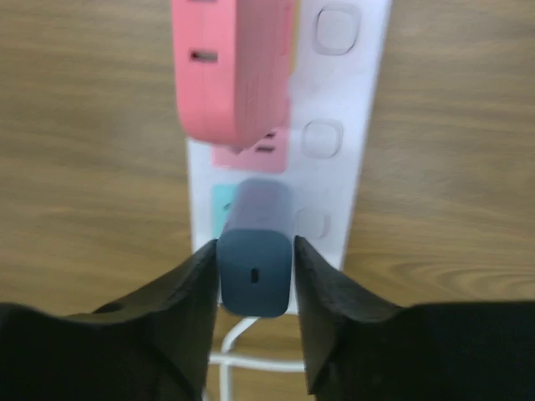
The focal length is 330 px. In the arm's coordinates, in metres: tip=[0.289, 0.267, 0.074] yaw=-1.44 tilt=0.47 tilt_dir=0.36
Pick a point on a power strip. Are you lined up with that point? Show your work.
Power strip: at (313, 154)
Spot straight below the gripper: (257, 245)
Offset right in the image ~ 0.023 m
Offset up in the image ~ 0.038 m
Image right, in the arm's axes = (cos(yaw), sin(yaw)) = (cos(-1.44), sin(-1.44)) = (0.130, -0.991)
Image up, in the arm's axes = (-sin(yaw), cos(yaw)) = (0.991, 0.130)
Move = offset right * image right + offset up * image up = 0.023 * (0.130, -0.991) + 0.038 * (0.991, 0.130) = (0.041, -0.018) m
Target = tip + move = (0.289, 0.267) + (0.041, -0.018) = (0.330, 0.249) m
Distance to move = sqrt(0.041**2 + (-0.018)**2) = 0.045 m
Lined up (within 0.02 m)? 0.045 >= 0.02, so no
